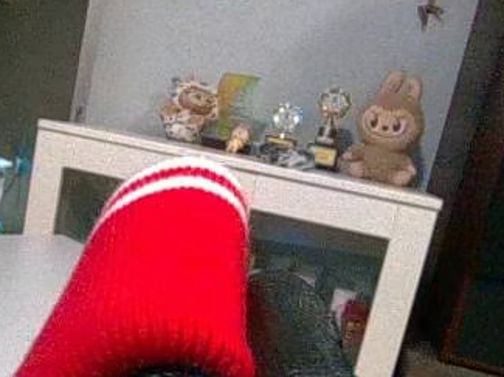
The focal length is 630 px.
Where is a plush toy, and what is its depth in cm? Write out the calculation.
Pixel: (391, 121)
Edges: (357, 119), (421, 133)
Span in pixels = sqrt((421 - 357)^2 + (133 - 119)^2) = 66 px
Physical span: about 12.6 cm
Depth = focal length * physical span / span in pixels = 630 * 12.6 / 66 = 120.3 cm
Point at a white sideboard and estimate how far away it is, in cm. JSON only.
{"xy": [394, 214], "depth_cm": 102.7}
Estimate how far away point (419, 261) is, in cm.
102.3
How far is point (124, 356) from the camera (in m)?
0.063
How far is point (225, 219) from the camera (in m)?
0.092
